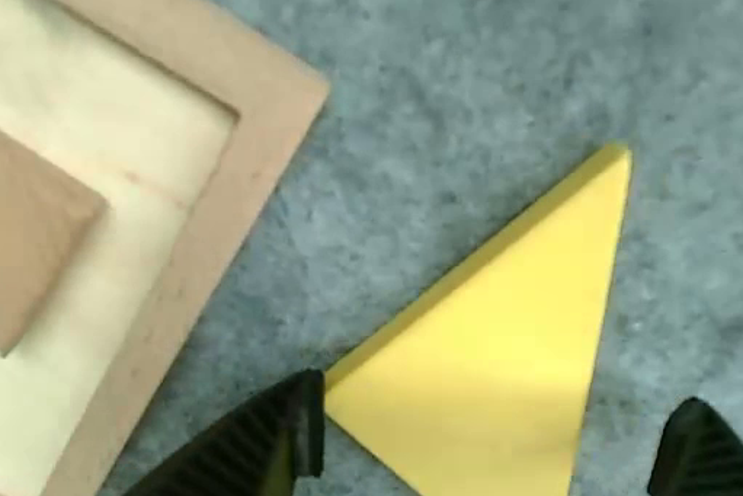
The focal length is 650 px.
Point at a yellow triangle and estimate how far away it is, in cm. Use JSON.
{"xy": [467, 393], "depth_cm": 11.1}
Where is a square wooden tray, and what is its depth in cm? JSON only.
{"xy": [259, 95], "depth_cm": 9.7}
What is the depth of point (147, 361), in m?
0.117
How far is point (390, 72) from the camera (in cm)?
10.4
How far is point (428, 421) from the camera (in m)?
0.114
